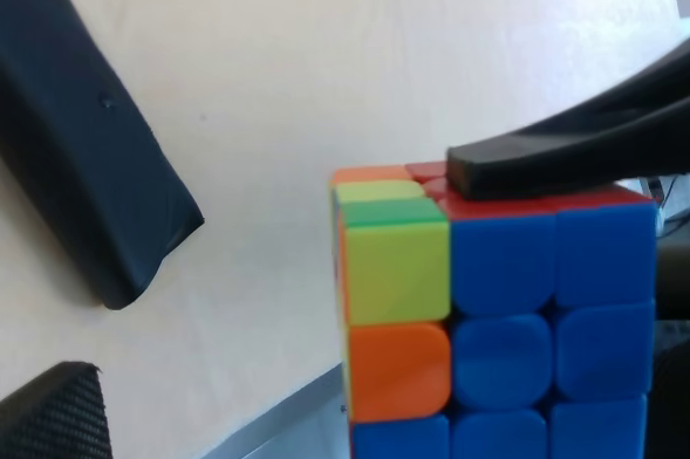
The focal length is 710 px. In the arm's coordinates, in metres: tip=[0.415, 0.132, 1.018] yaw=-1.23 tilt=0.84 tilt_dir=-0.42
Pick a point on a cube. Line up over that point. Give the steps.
Cube: at (516, 354)
Spot straight below the gripper: (362, 401)
Offset right in the picture ≈ 0.023 m
Offset up in the picture ≈ 0.008 m
Picture right, in the arm's axes = (cos(yaw), sin(yaw)) = (cos(-1.23), sin(-1.23)) = (0.334, -0.942)
Picture up, in the arm's axes = (-sin(yaw), cos(yaw)) = (0.942, 0.334)
Move = offset right · picture right + offset up · picture up = 0.023 · (0.334, -0.942) + 0.008 · (0.942, 0.334) = (0.015, -0.019) m
Target = tip + move = (0.415, 0.132) + (0.015, -0.019) = (0.430, 0.113) m
Length of the move = √(0.015² + (-0.019)²) = 0.024 m
Already lined up (within 0.02 m)? 0.024 ≥ 0.02, so no
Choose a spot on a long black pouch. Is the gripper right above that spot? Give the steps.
Long black pouch: at (94, 155)
Spot straight below the gripper: (362, 401)
Offset right in the picture ≈ 0.016 m (measured parallel to the ground, though from here the point appears left of the landing spot)
Offset up in the picture ≈ 0.106 m
Picture right, in the arm's axes = (cos(yaw), sin(yaw)) = (cos(-1.23), sin(-1.23)) = (0.334, -0.942)
Picture up, in the arm's axes = (-sin(yaw), cos(yaw)) = (0.942, 0.334)
Move = offset right · picture right + offset up · picture up = 0.016 · (0.334, -0.942) + 0.106 · (0.942, 0.334) = (0.105, 0.020) m
Target = tip + move = (0.415, 0.132) + (0.105, 0.020) = (0.520, 0.152) m
Length of the move = √(0.105² + 0.020²) = 0.107 m
Lined up (within 0.02 m)? 0.107 ≥ 0.02, so no
